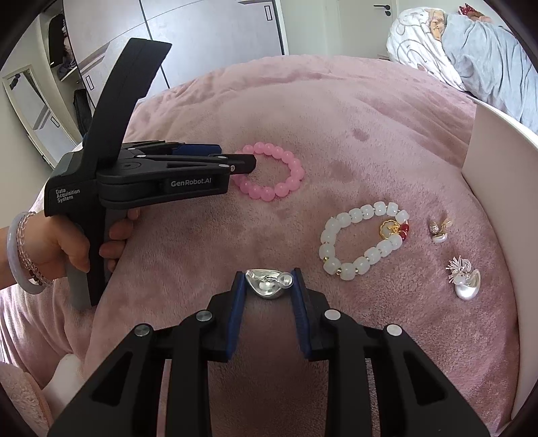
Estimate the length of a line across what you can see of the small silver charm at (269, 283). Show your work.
Real span ≈ 1.7 cm
Edges: (269, 269), (269, 299)
Apparent span = 299 − 269 = 30 px
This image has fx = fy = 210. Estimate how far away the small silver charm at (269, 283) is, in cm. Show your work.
Depth = focal length × real span / apparent span = 210 × 1.7 / 30 = 11.9 cm
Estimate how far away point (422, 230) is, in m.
0.122
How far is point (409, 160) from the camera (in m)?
0.169
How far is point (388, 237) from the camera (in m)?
0.124
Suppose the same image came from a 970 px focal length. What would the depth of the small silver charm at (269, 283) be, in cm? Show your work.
Depth = focal length × real span / apparent span = 970 × 1.7 / 30 = 55.0 cm
